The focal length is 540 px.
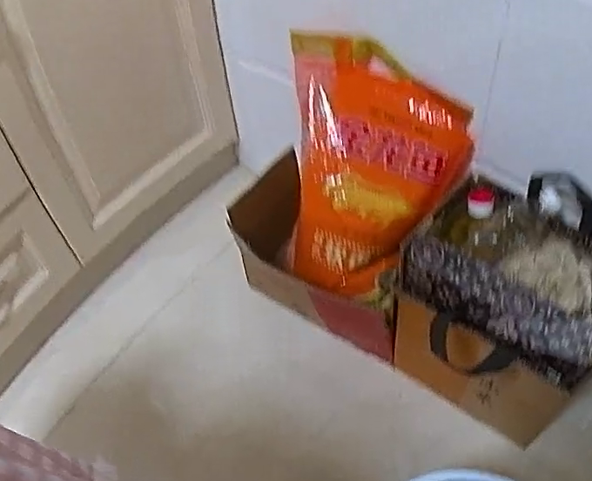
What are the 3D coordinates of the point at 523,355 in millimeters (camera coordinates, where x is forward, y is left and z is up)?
(569, -261, -129)

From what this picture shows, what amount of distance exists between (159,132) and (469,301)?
2.173 ft

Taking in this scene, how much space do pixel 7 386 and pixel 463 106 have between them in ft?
3.067

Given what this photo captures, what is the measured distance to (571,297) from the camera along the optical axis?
59.8 cm

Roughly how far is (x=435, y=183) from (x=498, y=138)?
106 mm

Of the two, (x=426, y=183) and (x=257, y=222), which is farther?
(x=257, y=222)

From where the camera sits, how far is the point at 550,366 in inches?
21.88

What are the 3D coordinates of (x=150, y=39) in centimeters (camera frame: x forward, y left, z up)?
(85.4, 26.3, 34.6)

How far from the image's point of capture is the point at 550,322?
54.7 centimetres

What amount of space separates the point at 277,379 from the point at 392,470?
245 millimetres

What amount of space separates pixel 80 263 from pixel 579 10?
890 mm

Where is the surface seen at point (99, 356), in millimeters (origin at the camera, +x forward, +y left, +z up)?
(953, 379, -194)

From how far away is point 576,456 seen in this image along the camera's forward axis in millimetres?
711

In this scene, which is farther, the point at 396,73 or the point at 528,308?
the point at 396,73

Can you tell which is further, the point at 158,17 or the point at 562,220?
the point at 158,17

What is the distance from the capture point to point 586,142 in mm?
554

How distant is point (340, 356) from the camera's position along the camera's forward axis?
2.907ft

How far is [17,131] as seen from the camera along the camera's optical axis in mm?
743

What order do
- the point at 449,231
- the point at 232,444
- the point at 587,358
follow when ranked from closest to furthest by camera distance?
1. the point at 587,358
2. the point at 449,231
3. the point at 232,444

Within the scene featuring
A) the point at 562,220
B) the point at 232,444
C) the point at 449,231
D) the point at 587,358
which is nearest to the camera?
the point at 587,358

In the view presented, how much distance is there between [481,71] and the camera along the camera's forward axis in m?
0.609

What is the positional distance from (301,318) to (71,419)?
1.523ft

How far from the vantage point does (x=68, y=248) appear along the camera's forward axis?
3.058ft
